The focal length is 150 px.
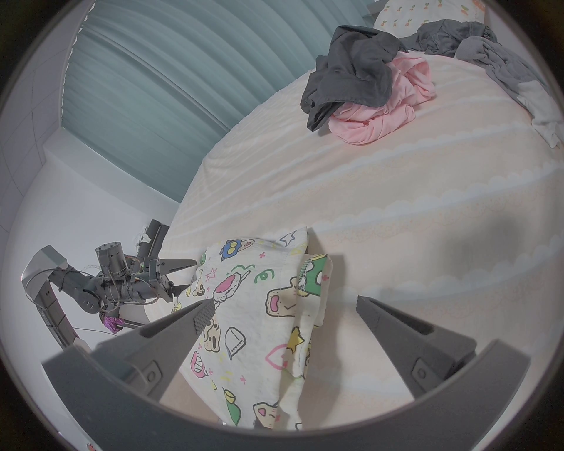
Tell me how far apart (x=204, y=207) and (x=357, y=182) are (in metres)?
0.527

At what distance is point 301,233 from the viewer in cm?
18.1

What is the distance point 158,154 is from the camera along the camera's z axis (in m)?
1.433

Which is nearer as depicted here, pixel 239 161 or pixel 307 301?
pixel 307 301

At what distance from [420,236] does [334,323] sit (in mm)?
111

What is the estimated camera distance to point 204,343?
15.5 centimetres

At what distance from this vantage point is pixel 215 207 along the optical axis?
1.469 ft

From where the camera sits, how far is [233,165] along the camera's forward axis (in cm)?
53.0

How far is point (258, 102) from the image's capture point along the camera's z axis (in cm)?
108.6

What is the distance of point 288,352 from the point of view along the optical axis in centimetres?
9.6

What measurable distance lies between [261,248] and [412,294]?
157 millimetres

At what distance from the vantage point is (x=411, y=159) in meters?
0.132

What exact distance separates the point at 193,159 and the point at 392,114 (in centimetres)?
197.6

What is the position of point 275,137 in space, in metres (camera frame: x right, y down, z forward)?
(-0.016, -0.252, 0.398)

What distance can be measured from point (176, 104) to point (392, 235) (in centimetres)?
180.8

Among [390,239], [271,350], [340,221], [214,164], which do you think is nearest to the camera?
[271,350]

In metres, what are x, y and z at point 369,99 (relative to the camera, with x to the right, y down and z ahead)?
(0.112, -0.161, 0.140)

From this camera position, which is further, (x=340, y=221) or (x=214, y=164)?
(x=214, y=164)

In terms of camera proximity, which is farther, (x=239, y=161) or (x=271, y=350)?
(x=239, y=161)

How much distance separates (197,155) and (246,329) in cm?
192.8

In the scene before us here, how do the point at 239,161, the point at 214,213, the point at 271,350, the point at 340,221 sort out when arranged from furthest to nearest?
the point at 239,161 > the point at 214,213 > the point at 340,221 > the point at 271,350

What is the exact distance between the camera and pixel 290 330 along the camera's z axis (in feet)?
0.337

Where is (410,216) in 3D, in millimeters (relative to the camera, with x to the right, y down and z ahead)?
(121, -9, 117)
